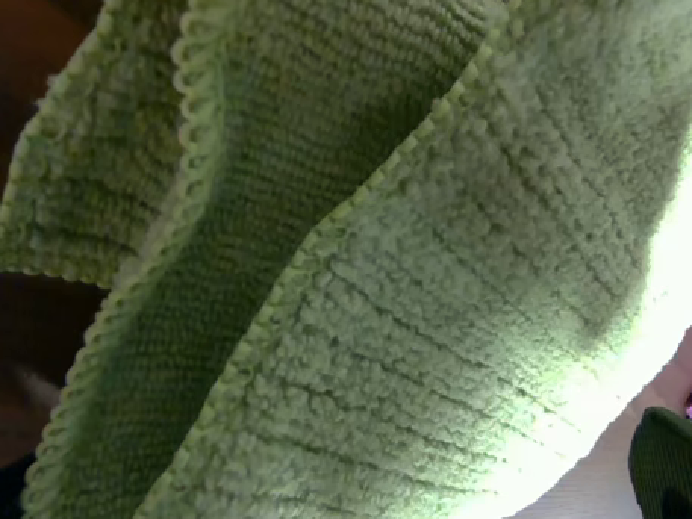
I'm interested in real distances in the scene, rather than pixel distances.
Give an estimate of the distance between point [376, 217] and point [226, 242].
25 millimeters

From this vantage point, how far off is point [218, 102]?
67 millimeters

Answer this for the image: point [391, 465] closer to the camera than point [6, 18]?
no

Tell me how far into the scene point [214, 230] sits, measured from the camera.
77 millimeters

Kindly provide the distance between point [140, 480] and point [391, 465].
42 millimeters

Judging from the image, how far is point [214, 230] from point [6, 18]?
36 millimeters

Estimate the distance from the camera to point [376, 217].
69 millimeters

